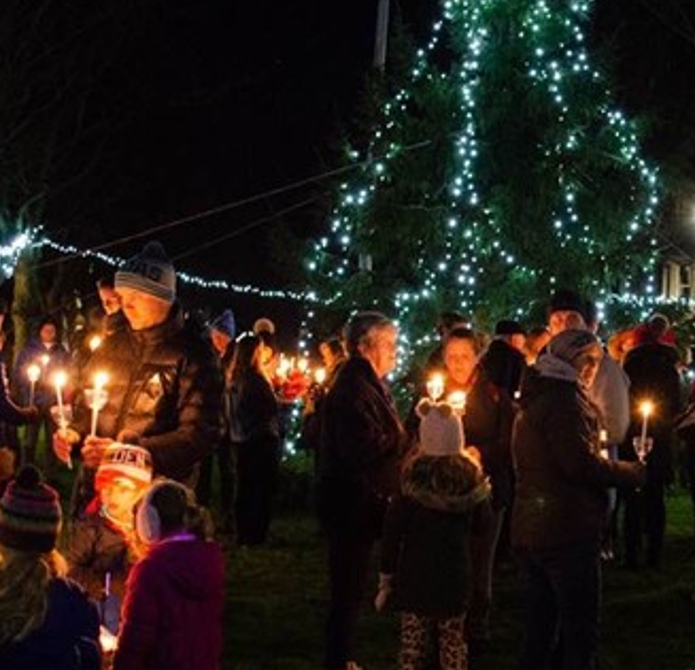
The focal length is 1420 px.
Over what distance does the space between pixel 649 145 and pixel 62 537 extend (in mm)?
24689

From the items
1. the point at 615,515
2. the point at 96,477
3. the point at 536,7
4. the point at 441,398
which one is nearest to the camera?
the point at 96,477

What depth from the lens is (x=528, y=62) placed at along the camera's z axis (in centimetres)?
1833

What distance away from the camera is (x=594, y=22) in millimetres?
31004

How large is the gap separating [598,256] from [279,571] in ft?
27.4

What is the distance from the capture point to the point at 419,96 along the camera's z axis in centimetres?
1854

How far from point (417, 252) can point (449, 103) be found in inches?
77.2

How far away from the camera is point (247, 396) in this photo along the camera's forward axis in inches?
516

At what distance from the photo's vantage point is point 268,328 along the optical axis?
1462 cm

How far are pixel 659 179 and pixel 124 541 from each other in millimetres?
14319

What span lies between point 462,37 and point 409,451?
37.6 feet

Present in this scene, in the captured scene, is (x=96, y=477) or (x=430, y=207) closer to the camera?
(x=96, y=477)

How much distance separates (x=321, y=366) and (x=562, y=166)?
14.6 feet

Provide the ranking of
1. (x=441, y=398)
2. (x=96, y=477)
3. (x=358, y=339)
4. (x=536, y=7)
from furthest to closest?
(x=536, y=7)
(x=441, y=398)
(x=358, y=339)
(x=96, y=477)

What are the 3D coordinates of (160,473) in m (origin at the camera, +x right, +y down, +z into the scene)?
(-0.83, 0.62, 6.31)

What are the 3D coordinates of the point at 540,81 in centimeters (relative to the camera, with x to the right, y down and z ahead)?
(245, -320, 1817)

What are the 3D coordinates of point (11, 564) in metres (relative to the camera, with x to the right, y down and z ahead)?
(-1.16, 0.79, 4.86)

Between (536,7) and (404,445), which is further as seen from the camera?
(536,7)

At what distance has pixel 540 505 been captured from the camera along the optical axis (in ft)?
21.6

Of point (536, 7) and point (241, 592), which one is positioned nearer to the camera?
point (241, 592)

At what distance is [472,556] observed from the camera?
28.7 feet

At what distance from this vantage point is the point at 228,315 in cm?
1470

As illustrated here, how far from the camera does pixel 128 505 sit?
5.94 m
